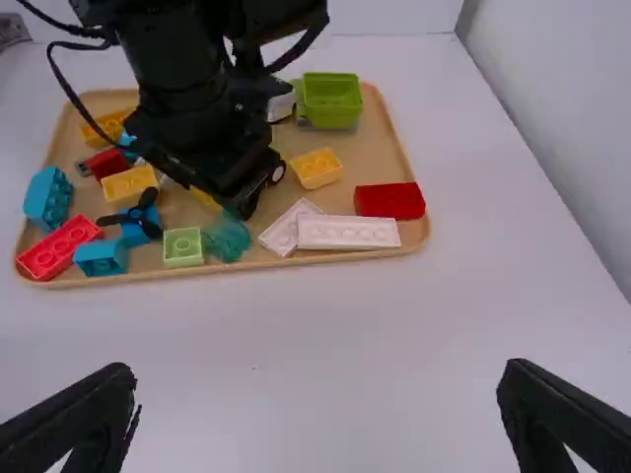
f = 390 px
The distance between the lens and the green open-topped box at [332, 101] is 0.462 m.
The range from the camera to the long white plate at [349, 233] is 0.360 m.
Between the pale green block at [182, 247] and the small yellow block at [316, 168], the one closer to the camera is the pale green block.
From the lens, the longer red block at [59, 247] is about 0.339 m away.
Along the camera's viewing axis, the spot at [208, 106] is 0.263 m out.
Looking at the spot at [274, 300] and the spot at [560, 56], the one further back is the spot at [560, 56].
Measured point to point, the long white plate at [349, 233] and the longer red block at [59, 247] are 0.259 m apart.
